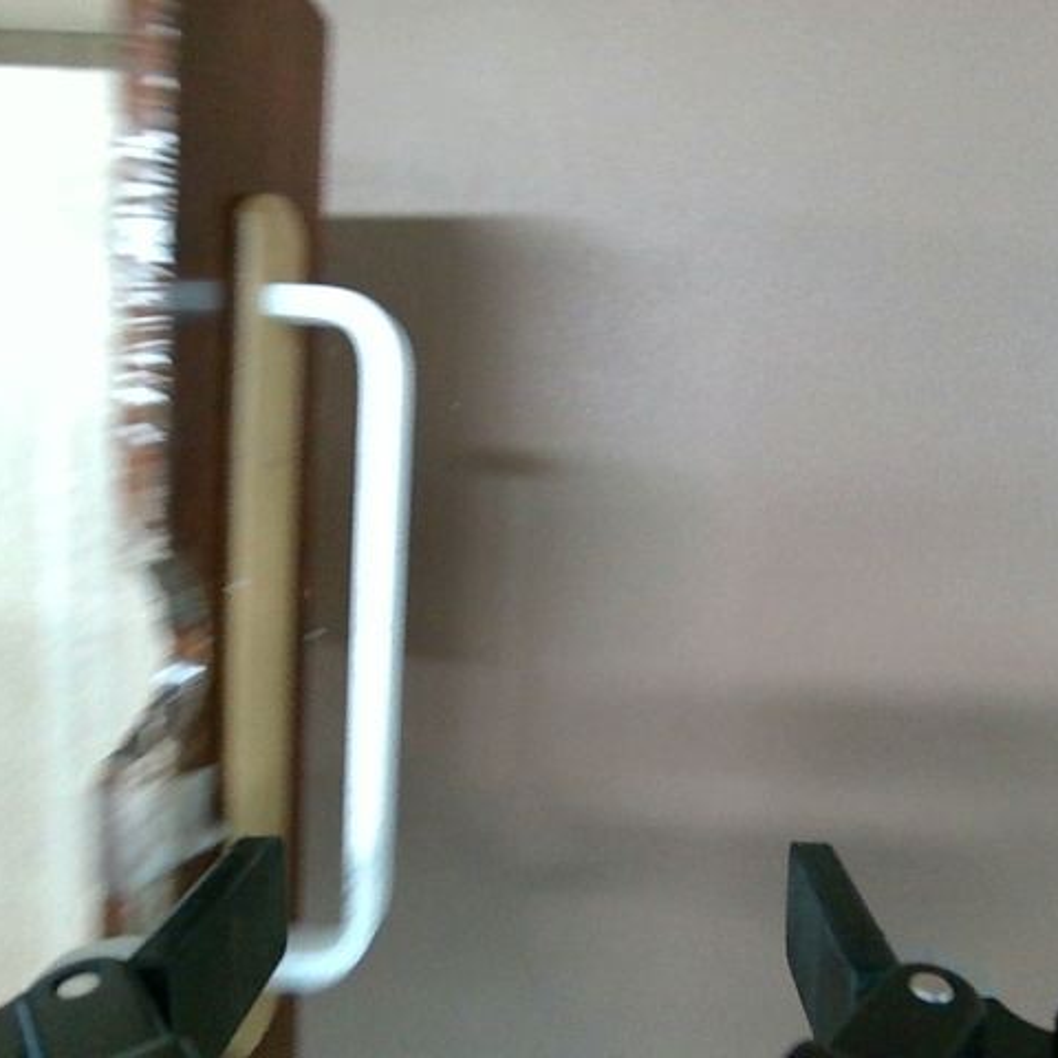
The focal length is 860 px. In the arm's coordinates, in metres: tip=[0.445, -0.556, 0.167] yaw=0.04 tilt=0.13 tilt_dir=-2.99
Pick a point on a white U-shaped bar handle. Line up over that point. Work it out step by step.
White U-shaped bar handle: pixel (325, 953)
Going straight down, the gripper lands at: (624, 649)
Gap right in the picture ~ -0.060 m
Gap up in the picture ~ -0.042 m
Picture right, in the arm's axes = (cos(yaw), sin(yaw)) = (cos(0.04), sin(0.04)) = (0.999, 0.040)
Picture up, in the arm's axes = (-sin(yaw), cos(yaw)) = (-0.040, 0.999)
Move = gap right * picture right + gap up * picture up = -0.060 * (0.999, 0.040) + (-0.042) * (-0.040, 0.999) = (-0.058, -0.044) m
New position = tip + move = (0.445, -0.556) + (-0.058, -0.044) = (0.387, -0.600) m
Distance to move = sqrt((-0.058)**2 + (-0.044)**2) = 0.073 m
Already lined up (within 0.02 m)? 0.073 >= 0.02, so no
